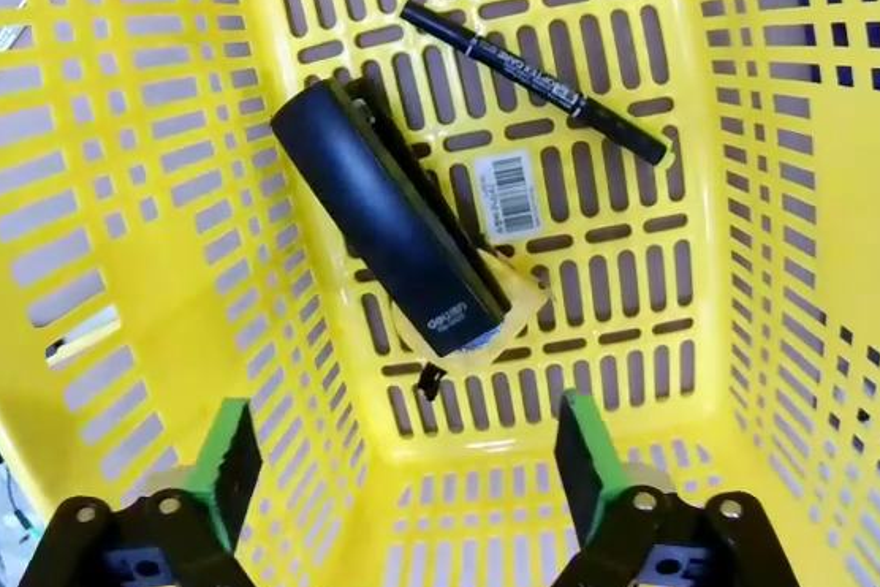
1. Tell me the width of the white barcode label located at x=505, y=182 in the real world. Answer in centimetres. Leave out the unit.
2.3
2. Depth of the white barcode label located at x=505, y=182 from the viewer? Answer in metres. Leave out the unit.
0.250
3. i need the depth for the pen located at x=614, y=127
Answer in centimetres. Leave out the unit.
22.5
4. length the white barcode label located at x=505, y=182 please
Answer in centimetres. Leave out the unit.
3.8
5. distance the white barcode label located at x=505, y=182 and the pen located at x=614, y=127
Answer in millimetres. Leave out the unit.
54
